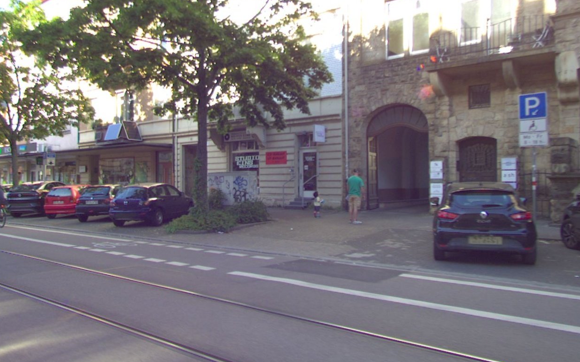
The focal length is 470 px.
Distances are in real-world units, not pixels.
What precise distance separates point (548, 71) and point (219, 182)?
36.9 feet

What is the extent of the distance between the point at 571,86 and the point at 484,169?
3.50m

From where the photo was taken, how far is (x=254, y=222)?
607 inches

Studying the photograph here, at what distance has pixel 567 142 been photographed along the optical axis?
13121 mm

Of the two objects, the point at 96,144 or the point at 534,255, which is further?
the point at 96,144

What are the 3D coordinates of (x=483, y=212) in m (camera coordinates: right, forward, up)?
(3.39, 8.57, -0.53)

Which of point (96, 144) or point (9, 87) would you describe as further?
point (96, 144)

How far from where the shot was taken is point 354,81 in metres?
19.0

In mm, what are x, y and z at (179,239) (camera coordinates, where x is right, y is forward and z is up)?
(-3088, 12746, -1574)

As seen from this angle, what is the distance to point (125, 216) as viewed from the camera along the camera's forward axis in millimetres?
15061

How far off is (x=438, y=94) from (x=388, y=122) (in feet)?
8.89

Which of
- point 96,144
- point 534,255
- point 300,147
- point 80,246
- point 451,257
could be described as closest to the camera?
point 534,255

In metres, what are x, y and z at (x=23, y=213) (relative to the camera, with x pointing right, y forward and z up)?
(-12.01, 20.03, -1.45)

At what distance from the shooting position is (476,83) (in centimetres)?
1635

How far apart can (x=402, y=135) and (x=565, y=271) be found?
51.4 ft

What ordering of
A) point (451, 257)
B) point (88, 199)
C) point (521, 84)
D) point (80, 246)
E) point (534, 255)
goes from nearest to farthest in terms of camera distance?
point (534, 255), point (451, 257), point (80, 246), point (521, 84), point (88, 199)

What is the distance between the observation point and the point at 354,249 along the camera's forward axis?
34.9ft

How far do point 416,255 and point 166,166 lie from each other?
1948cm

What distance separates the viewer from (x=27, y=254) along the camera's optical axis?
381 inches

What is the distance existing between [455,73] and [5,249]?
14573 millimetres

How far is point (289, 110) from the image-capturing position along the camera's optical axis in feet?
68.5

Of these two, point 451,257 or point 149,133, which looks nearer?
point 451,257

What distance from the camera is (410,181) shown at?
23.9 meters
